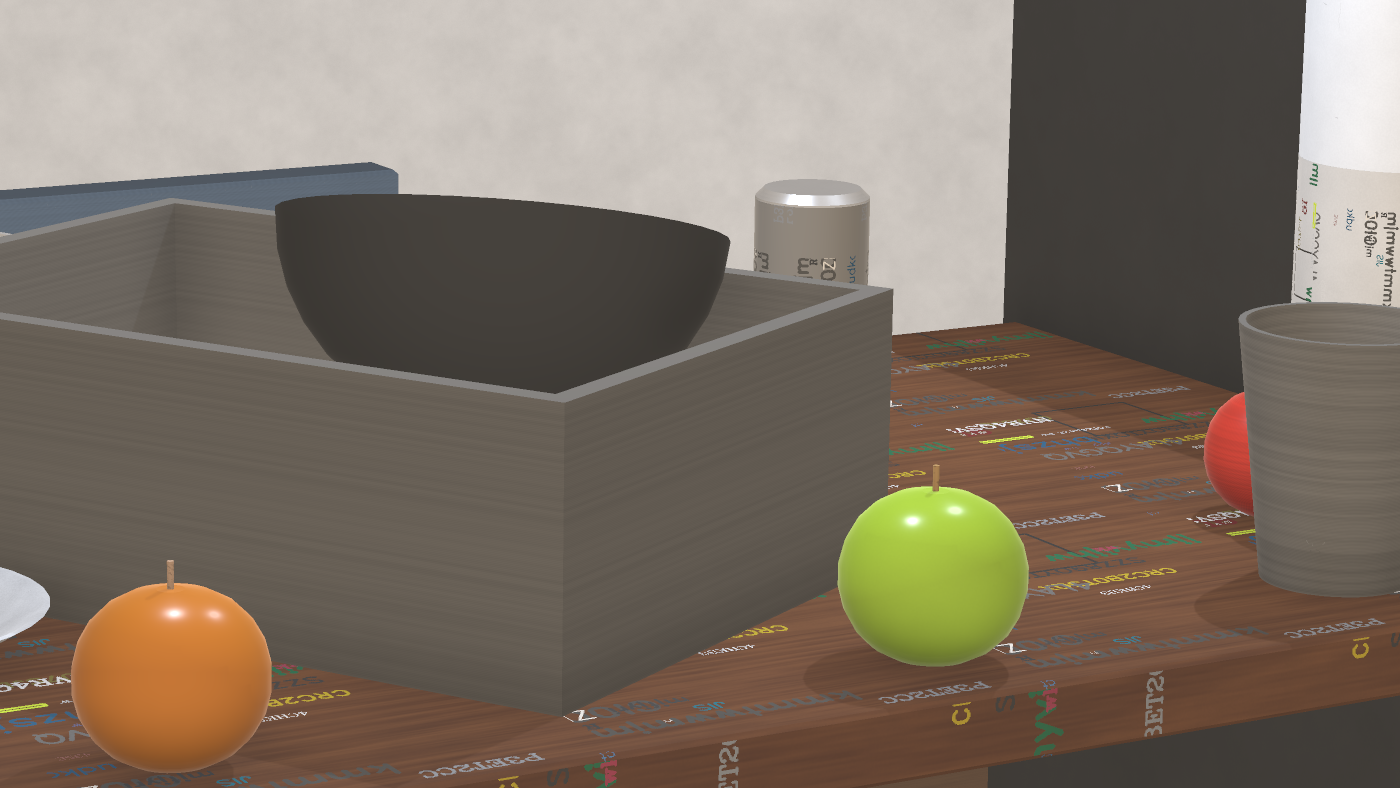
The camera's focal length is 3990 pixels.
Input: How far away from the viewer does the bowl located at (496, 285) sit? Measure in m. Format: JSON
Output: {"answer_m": 1.57}
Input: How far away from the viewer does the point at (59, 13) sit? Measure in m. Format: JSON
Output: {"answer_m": 4.23}
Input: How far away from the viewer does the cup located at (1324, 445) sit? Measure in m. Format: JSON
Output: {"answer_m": 1.65}
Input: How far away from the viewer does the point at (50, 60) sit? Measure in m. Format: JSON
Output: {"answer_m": 4.24}
